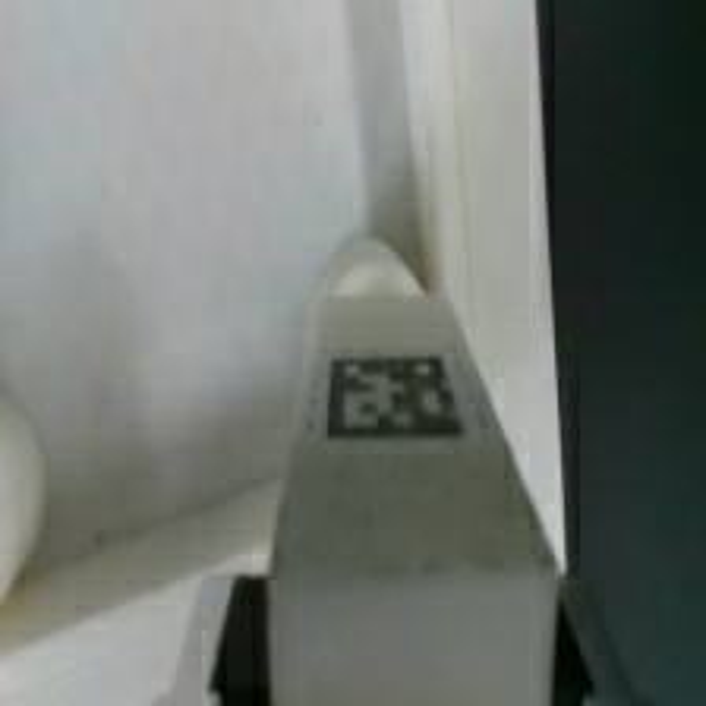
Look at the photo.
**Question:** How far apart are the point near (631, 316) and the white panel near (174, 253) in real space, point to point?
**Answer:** 14.2cm

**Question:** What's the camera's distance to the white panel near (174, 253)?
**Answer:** 14.3cm

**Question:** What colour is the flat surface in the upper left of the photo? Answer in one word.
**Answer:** White

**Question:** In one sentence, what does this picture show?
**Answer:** It shows a close view of a grey gripper part marked with a square code, over a whitish surface with raised edges beside a dark area.

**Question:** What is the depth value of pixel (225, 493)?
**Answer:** 15.4cm

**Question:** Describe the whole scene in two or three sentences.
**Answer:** A pale grey gripper part with a square black-and-white code on it reaches up from the bottom edge over a whitish surface with raised edges. A rounded white object is partly visible at the left edge, and another rounded white shape shows just beyond the gripper's tip. A dark, nearly black area fills the right side.

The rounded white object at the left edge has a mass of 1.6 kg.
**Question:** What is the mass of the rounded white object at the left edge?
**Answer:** Its mass is 1.6 kg.

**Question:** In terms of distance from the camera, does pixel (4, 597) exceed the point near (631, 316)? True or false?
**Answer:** False

